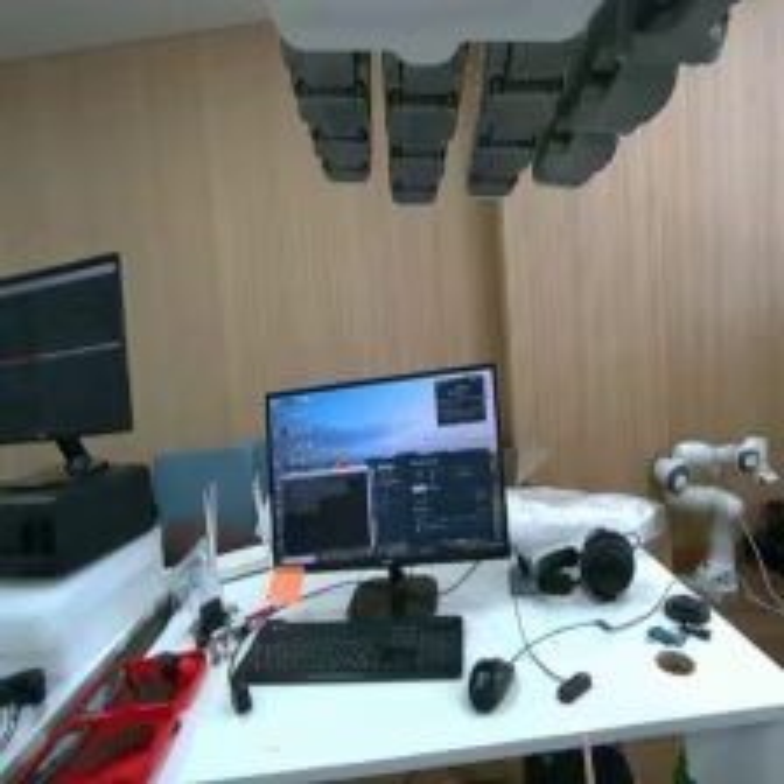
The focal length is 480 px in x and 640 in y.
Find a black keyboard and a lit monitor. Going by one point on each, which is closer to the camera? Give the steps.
Black keyboard: at (358, 649), depth ≈ 93.5 cm
Lit monitor: at (386, 474), depth ≈ 108.6 cm
Comparison: 93.5 < 108.6
Closer to the camera: black keyboard
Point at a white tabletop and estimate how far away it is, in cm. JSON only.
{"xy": [596, 698], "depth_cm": 76.4}
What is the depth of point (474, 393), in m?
1.06
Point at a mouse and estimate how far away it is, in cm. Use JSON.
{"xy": [491, 684], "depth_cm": 78.1}
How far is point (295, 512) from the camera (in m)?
1.12
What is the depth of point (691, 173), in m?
2.61
